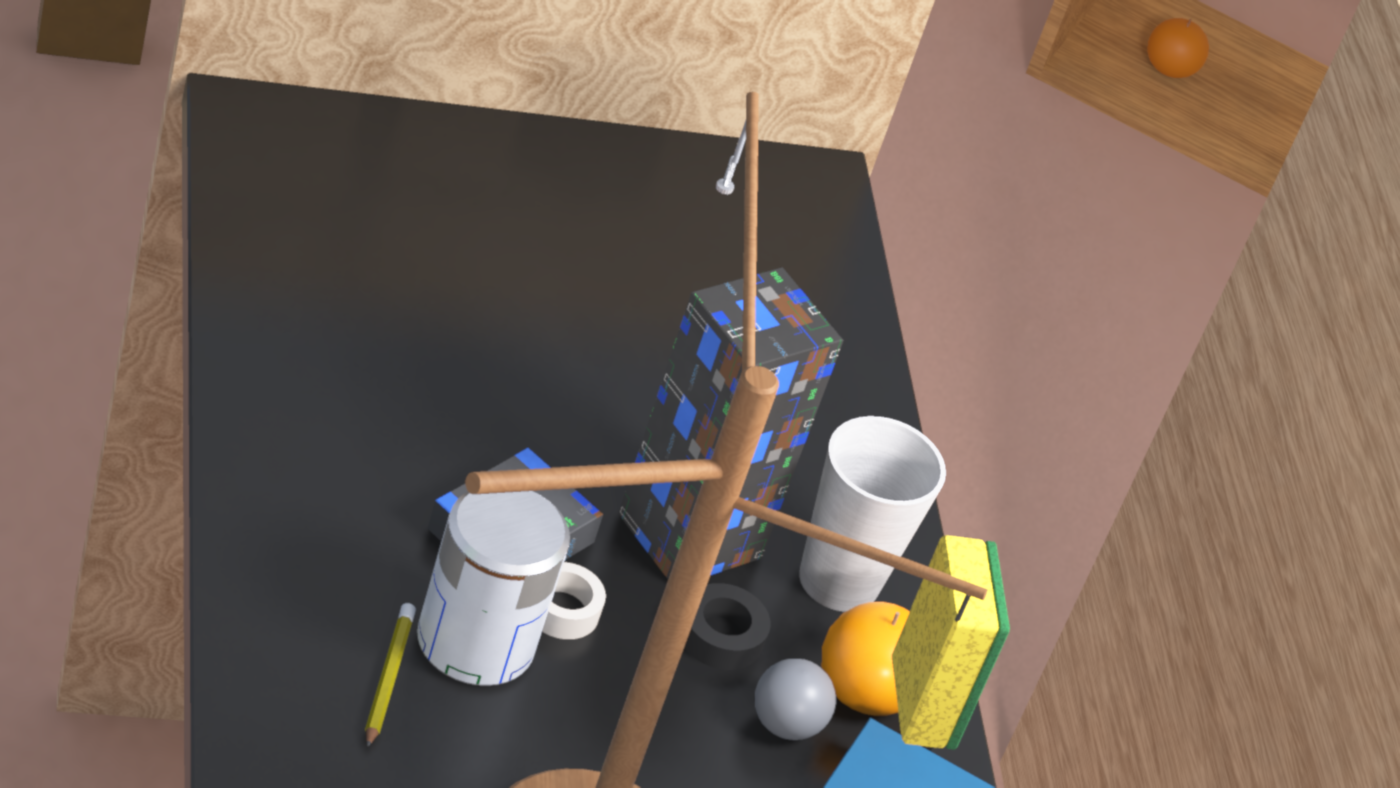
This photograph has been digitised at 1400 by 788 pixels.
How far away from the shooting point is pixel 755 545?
2275mm

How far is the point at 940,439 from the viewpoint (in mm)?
3485

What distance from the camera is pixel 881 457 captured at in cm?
226.0

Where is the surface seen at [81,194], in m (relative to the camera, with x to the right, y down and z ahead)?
(-0.605, -0.195, 3.434)

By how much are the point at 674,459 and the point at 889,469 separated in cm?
14.7

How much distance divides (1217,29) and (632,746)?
2272 mm

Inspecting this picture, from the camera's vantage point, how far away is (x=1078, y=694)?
301.7cm

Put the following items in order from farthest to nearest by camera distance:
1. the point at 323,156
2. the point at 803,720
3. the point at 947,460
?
the point at 947,460 → the point at 323,156 → the point at 803,720

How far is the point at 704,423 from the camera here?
2.18m

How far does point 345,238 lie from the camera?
7.916 feet

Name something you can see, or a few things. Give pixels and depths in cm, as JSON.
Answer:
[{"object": "cup", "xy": [868, 506], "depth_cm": 219.5}]

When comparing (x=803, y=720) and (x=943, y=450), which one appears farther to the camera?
(x=943, y=450)

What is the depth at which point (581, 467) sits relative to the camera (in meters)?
1.76

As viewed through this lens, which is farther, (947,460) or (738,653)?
(947,460)

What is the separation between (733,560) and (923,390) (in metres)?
1.28

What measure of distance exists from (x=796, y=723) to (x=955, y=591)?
332 millimetres

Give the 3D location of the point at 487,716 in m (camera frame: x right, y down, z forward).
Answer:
(-0.129, 0.196, 2.139)

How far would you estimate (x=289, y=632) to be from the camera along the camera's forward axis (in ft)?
7.05
